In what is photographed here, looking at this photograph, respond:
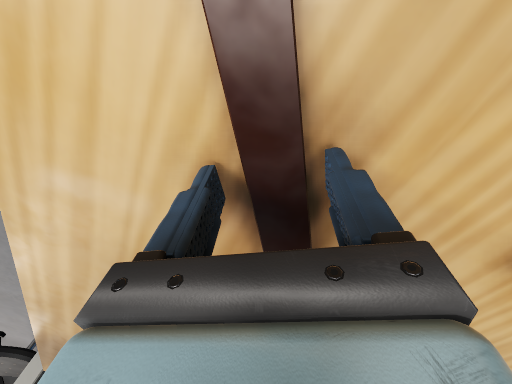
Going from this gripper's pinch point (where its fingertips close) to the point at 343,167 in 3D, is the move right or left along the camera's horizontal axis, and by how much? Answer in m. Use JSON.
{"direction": "right", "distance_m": 0.034}

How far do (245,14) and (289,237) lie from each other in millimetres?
142

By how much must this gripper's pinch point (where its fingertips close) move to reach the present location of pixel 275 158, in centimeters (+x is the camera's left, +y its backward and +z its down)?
(-0.2, 0.9, -1.0)

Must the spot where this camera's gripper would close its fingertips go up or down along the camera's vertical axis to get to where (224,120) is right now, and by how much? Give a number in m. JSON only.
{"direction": "up", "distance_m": 0.034}

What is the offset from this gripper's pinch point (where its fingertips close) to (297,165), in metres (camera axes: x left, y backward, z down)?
(-0.016, 0.007, -0.006)

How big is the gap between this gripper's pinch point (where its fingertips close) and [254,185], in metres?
0.013

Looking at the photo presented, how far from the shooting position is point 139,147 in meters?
0.160

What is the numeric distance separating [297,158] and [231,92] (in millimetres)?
54

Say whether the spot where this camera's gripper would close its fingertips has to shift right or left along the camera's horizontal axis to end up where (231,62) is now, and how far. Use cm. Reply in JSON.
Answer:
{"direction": "left", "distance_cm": 2.2}

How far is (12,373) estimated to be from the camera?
1107 mm

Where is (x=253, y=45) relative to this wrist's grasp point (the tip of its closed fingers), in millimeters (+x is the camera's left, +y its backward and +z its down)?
(11, 41, -59)

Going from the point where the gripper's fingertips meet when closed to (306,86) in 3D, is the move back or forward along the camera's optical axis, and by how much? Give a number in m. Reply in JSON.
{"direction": "back", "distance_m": 0.022}

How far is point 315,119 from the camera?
0.141 metres

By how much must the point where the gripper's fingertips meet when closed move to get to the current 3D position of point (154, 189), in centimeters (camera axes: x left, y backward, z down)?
(8.8, -2.7, 0.9)

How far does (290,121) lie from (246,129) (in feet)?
0.084

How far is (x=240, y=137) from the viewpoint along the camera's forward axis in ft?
0.453

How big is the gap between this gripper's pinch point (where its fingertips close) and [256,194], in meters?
0.018

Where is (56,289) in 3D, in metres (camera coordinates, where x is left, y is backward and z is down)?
(0.235, -0.273, 0.115)

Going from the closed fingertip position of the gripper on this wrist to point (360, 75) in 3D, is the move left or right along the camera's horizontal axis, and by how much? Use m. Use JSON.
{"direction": "right", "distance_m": 0.047}

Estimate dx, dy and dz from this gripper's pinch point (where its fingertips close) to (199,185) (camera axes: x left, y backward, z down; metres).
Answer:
(0.042, 0.022, 0.007)
